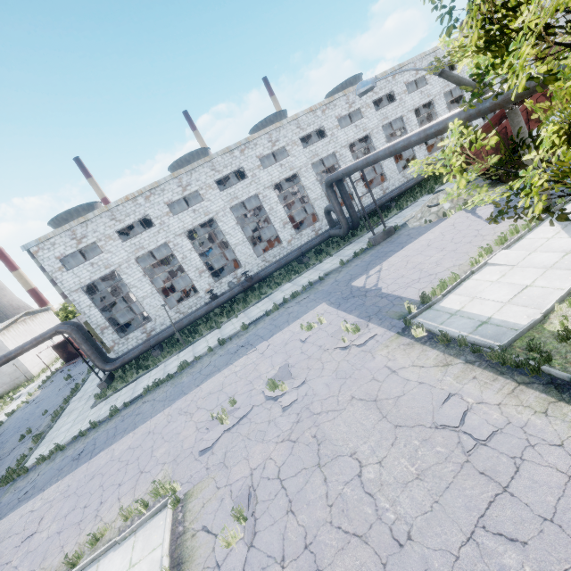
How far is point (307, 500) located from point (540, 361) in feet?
18.9

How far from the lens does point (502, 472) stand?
490cm

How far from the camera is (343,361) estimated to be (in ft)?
32.0

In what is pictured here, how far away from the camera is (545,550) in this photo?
12.8ft

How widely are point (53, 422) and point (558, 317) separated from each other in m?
26.5

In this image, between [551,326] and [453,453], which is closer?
[453,453]

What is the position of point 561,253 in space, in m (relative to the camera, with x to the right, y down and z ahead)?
(8.88, -1.02, 9.18)

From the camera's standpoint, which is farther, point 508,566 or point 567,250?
point 567,250

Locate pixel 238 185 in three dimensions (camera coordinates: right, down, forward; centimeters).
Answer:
(-417, -893, 2541)

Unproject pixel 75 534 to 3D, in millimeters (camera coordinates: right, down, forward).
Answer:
(-6347, 7533, 8625)

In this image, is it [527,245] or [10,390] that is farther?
[10,390]

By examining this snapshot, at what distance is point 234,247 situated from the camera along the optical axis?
1022 inches

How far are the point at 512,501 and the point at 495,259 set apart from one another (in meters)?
8.59

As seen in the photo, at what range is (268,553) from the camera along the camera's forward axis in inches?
219

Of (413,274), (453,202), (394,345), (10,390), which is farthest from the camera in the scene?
(10,390)

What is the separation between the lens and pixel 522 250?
1041 cm

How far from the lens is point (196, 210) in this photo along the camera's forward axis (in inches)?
965

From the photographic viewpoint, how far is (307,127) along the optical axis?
2678 centimetres

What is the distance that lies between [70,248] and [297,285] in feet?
58.1

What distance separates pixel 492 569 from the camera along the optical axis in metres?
3.99

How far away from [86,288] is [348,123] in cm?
4511

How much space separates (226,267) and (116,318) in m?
17.2

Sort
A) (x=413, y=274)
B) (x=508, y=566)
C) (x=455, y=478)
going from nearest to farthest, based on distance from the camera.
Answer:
(x=508, y=566)
(x=455, y=478)
(x=413, y=274)
